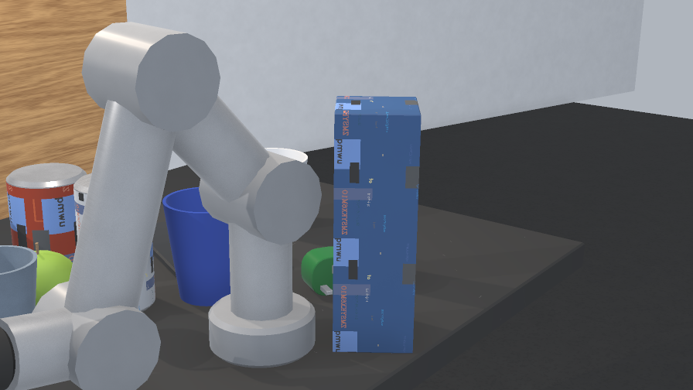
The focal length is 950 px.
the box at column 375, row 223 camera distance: 764mm.
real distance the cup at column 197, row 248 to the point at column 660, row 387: 1736mm.
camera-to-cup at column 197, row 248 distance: 861mm.
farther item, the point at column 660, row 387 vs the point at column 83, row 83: The point at column 660, row 387.
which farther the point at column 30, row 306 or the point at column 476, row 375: The point at column 476, row 375.
